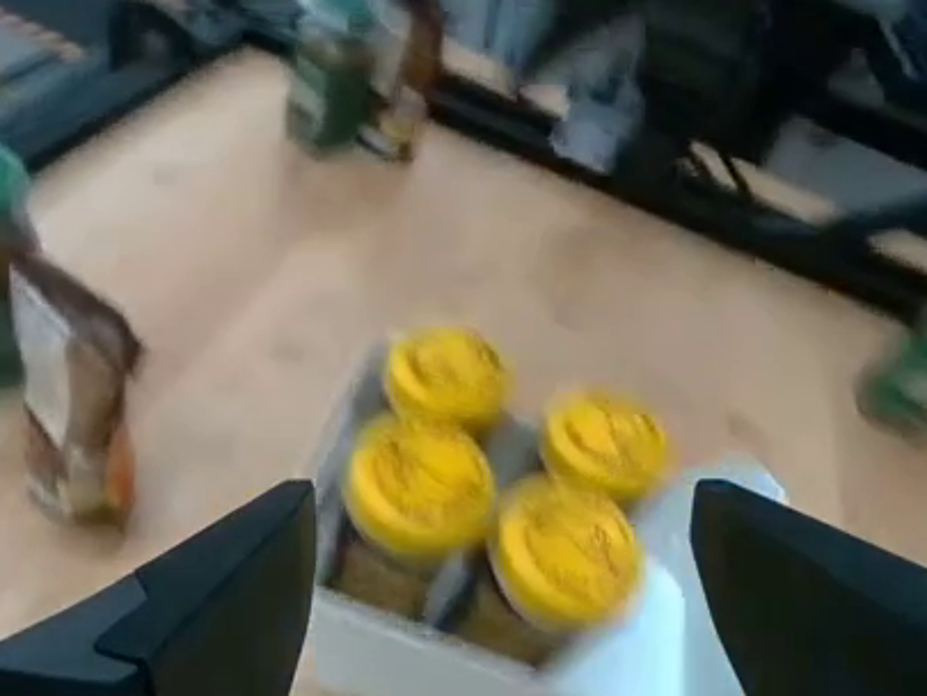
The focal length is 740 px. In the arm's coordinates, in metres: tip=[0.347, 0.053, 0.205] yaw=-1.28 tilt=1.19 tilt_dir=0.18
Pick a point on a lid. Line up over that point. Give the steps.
Lid: pixel (417, 486)
Where the gripper would land: below the picture
Offset right in the picture ≈ 0.010 m
Offset up in the picture ≈ 0.083 m
Picture right, in the arm's axes = (cos(yaw), sin(yaw)) = (cos(-1.28), sin(-1.28)) = (0.287, -0.958)
Picture up, in the arm's axes = (-sin(yaw), cos(yaw)) = (0.958, 0.287)
Move = offset right × picture right + offset up × picture up = 0.010 × (0.287, -0.958) + 0.083 × (0.958, 0.287) = (0.082, 0.014) m
Goal = tip + move = (0.347, 0.053) + (0.082, 0.014) = (0.429, 0.067) m
Length of the move = √(0.082² + 0.014²) = 0.083 m
Lined up already (within 0.02 m)? 0.083 ≥ 0.02, so no
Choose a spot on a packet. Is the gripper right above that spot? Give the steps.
Packet: pixel (72, 330)
Where the gripper would land: below the picture
Offset right in the picture ≈ -0.107 m
Offset up in the picture ≈ 0.126 m
Picture right, in the arm's axes = (cos(yaw), sin(yaw)) = (cos(-1.28), sin(-1.28)) = (0.287, -0.958)
Picture up, in the arm's axes = (-sin(yaw), cos(yaw)) = (0.958, 0.287)
Move = offset right × picture right + offset up × picture up = -0.107 × (0.287, -0.958) + 0.126 × (0.958, 0.287) = (0.090, 0.139) m
Goal = tip + move = (0.347, 0.053) + (0.090, 0.139) = (0.437, 0.192) m
Length of the move = √(0.090² + 0.139²) = 0.166 m
Lined up (within 0.02 m)? 0.166 ≥ 0.02, so no
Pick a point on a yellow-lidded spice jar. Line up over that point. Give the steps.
Yellow-lidded spice jar: pixel (449, 378)
Where the gripper would land: below the picture
Offset right in the picture ≈ 0.021 m
Offset up in the picture ≈ 0.133 m
Picture right, in the arm's axes = (cos(yaw), sin(yaw)) = (cos(-1.28), sin(-1.28)) = (0.287, -0.958)
Picture up, in the arm's axes = (-sin(yaw), cos(yaw)) = (0.958, 0.287)
Move = offset right × picture right + offset up × picture up = 0.021 × (0.287, -0.958) + 0.133 × (0.958, 0.287) = (0.133, 0.018) m
Goal = tip + move = (0.347, 0.053) + (0.133, 0.018) = (0.480, 0.071) m
Length of the move = √(0.133² + 0.018²) = 0.134 m
Lined up already (within 0.02 m)? 0.134 ≥ 0.02, so no
